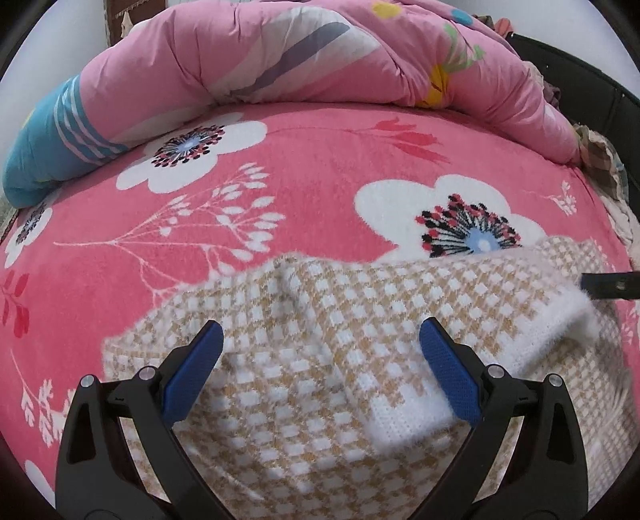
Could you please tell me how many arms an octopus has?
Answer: Eight
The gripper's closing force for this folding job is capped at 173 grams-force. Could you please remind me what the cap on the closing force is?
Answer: 173 grams-force
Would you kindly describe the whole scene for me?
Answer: A checked beige and white knitted item lies on pink bedding printed with large white flowers. A rolled or bunched pink and blue cover rests behind it, with more fabric off to the right. Two dark gripper fingers with blue pads reach in from the bottom of the view.
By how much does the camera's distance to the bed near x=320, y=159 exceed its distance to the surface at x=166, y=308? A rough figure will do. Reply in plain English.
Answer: The bed near x=320, y=159 is more remote from the camera than the surface at x=166, y=308 by 140 mm.
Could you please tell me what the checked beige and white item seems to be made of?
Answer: Soft, fuzzy knitted fabric
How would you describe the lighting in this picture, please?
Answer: Bright and fairly even
